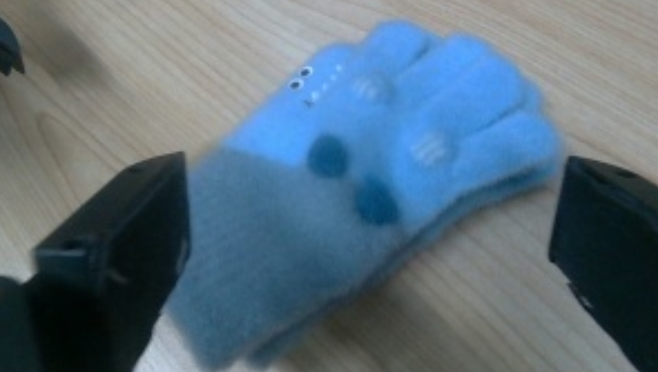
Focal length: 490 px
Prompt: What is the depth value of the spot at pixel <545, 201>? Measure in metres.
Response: 0.156 metres

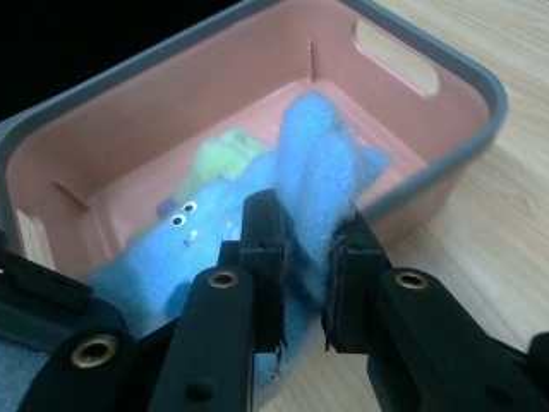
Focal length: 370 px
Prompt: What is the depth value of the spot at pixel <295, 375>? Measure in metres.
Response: 0.218 metres

